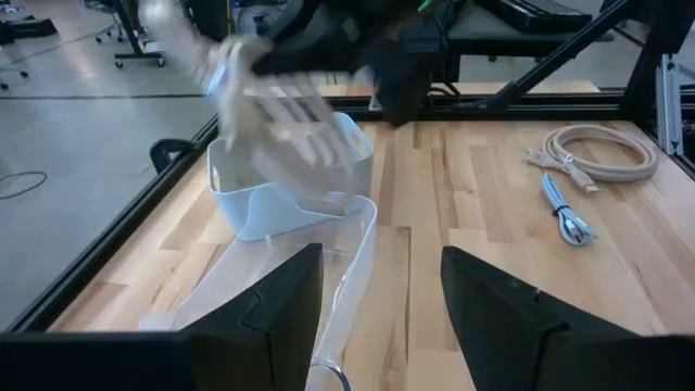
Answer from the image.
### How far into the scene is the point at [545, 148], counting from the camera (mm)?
Approx. 546 mm.

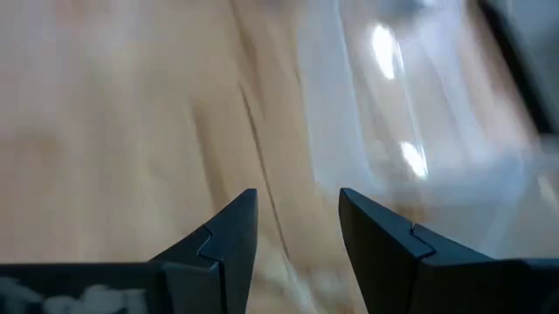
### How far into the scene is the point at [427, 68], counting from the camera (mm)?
Approx. 322 mm.

